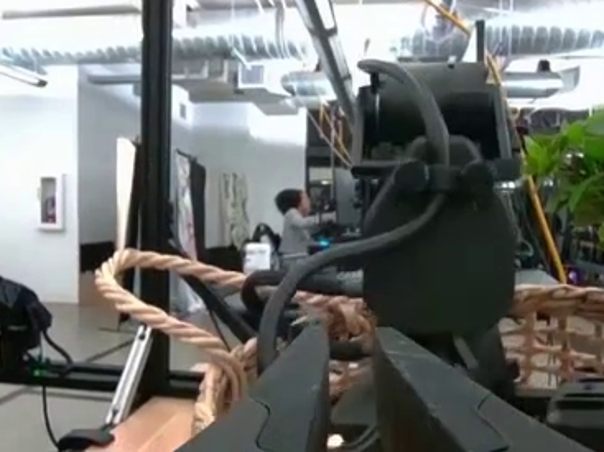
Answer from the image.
find the forward offset of the basket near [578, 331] from the fingertips along the approach axis
Answer in cm. Round it. Don't use digits. -> Twenty-one centimetres
I need to line up with the basket. How far sideways (cm)? Round it. Don't use digits. -> Seventeen centimetres right
